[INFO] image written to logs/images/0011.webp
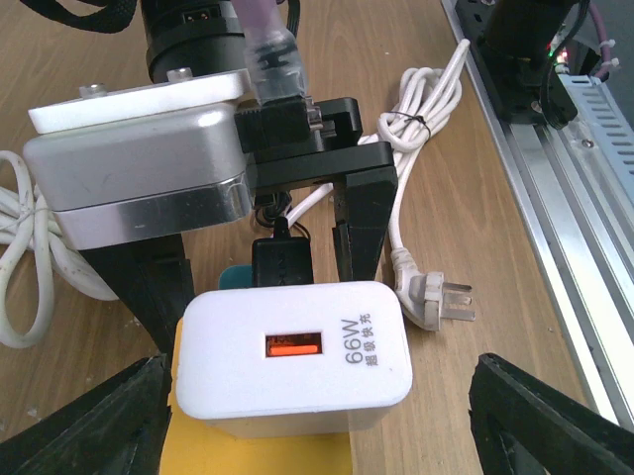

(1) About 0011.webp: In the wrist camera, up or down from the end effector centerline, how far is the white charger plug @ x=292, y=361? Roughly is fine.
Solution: Up by 14mm.
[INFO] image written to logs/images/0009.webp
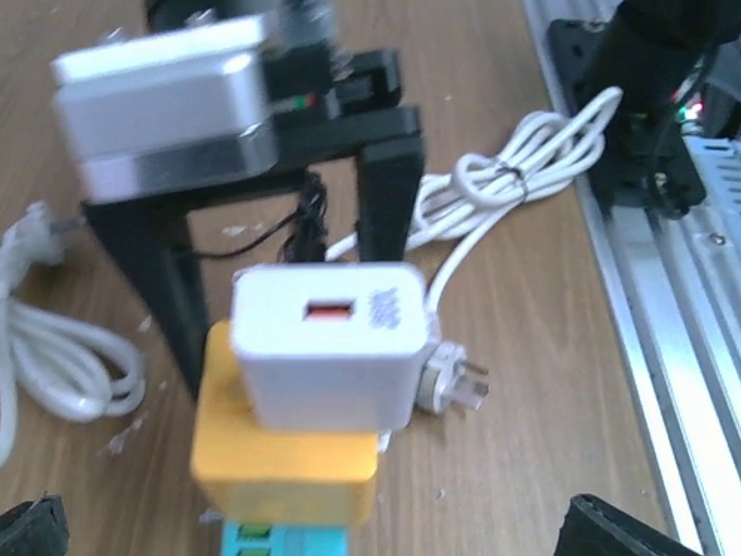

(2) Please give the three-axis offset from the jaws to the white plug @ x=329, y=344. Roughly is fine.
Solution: Right by 5mm; up by 6mm; forward by 58mm.
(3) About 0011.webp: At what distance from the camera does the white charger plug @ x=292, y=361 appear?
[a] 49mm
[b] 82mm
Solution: b
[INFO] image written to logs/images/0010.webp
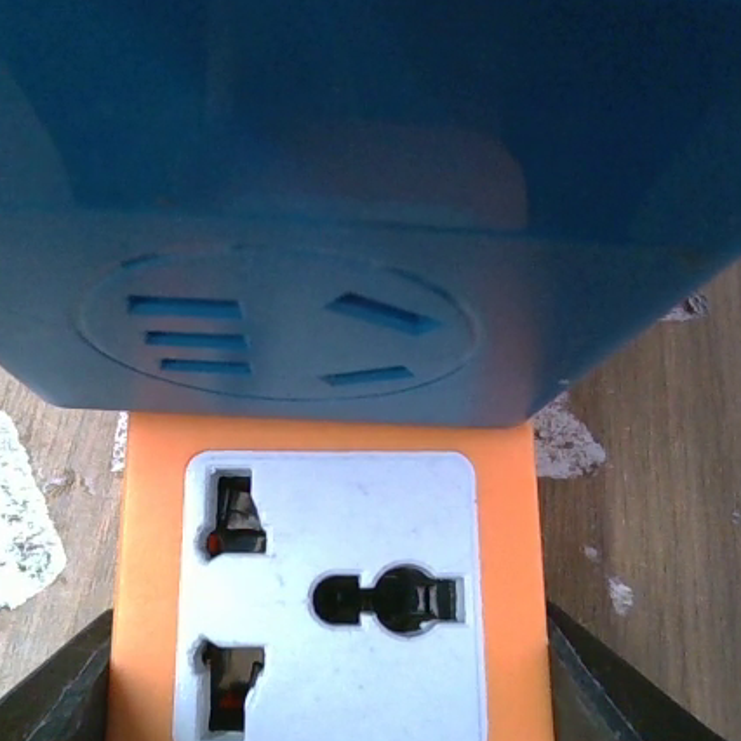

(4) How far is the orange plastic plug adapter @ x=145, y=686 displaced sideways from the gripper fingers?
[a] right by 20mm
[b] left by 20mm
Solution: b
